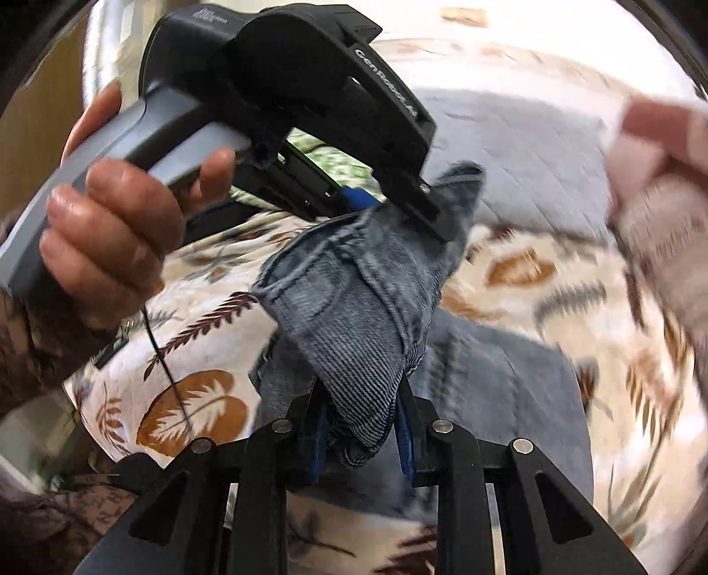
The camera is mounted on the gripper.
Q: Out of pixel x=228, y=222 and pixel x=375, y=89, which one is the farther away?
A. pixel x=375, y=89
B. pixel x=228, y=222
A: B
Q: How much distance separates the camera from pixel x=532, y=151?
A. 457 millimetres
B. 846 millimetres
C. 1566 millimetres
A: A
Q: is pixel x=489, y=230 nearer to camera compared to pixel x=197, y=451
A. No
B. Yes
A: A
